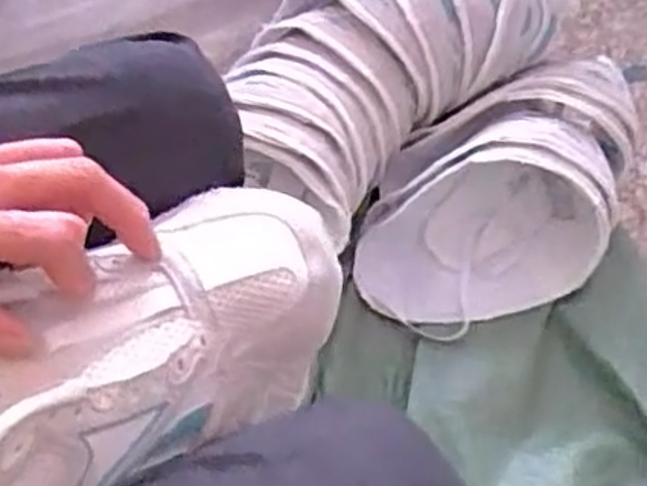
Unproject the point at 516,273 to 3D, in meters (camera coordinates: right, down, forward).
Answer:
(0.174, 0.026, 0.839)

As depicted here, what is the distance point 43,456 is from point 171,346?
6.5 cm

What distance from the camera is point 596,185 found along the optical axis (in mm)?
777

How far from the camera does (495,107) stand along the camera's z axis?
0.818 meters

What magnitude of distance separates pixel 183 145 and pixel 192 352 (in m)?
0.113

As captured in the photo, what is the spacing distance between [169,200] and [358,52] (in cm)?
39.4

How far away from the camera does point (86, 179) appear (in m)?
0.362

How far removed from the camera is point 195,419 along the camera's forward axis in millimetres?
385

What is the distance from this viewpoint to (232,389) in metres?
0.404

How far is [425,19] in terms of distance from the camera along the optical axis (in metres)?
0.788

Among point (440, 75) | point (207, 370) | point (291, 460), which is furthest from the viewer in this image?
point (440, 75)

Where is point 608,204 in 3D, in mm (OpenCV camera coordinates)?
(241, -34, 786)

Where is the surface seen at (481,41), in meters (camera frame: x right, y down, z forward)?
(0.143, -0.183, 0.809)

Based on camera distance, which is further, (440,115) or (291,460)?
(440,115)

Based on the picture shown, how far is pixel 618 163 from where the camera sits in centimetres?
84.3

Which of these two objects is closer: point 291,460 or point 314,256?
point 291,460

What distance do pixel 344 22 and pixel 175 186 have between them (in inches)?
15.79

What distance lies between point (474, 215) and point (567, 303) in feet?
0.368

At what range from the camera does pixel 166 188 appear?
43.8cm

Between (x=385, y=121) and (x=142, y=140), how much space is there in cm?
40.6

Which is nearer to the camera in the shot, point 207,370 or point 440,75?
point 207,370

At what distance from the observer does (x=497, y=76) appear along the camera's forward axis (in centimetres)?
83.7

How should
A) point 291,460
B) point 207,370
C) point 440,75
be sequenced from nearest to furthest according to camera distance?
point 291,460 < point 207,370 < point 440,75
